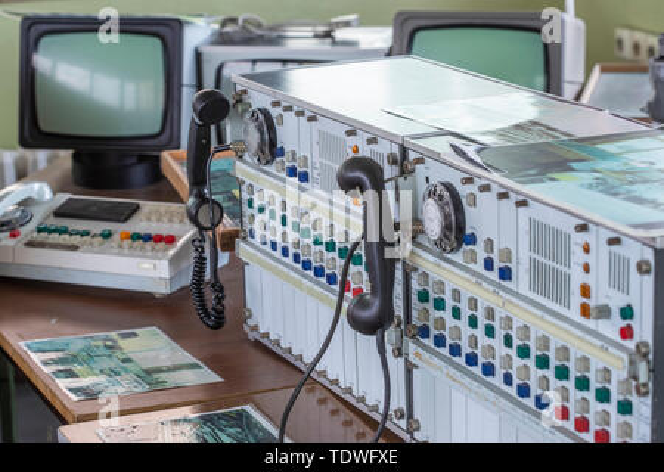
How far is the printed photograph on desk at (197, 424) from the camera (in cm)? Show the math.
Edge pixels: (97, 429), (275, 429)
True size ≈ 26.3 cm
Size in pixels = 275 - 97 = 178 px
Focal length ≈ 1200 px
Distance from the camera = focal length * true size / size in pixels = 1200 * 26.3 / 178 = 177.3 cm
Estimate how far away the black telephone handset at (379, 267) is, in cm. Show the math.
Edge pixels: (361, 155), (374, 335)
True size ≈ 23.9 cm
Size in pixels = sqrt((374 - 361)^2 + (335 - 155)^2) = 180 px
Distance from the camera = focal length * true size / size in pixels = 1200 * 23.9 / 180 = 159.3 cm
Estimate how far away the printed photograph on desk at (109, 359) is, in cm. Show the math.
Edge pixels: (20, 342), (221, 380)
True size ≈ 35.4 cm
Size in pixels = sqrt((221 - 20)^2 + (380 - 342)^2) = 205 px
Distance from the camera = focal length * true size / size in pixels = 1200 * 35.4 / 205 = 207.2 cm
